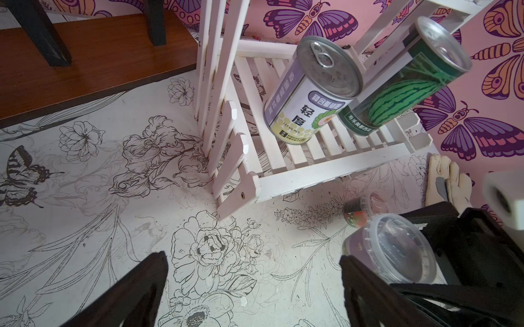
From where this photo was taken, how far away is the can at pixel 321,81? Reply in plain English. 164 mm or so.
is the can at pixel 321,81 thinner than 39 mm across No.
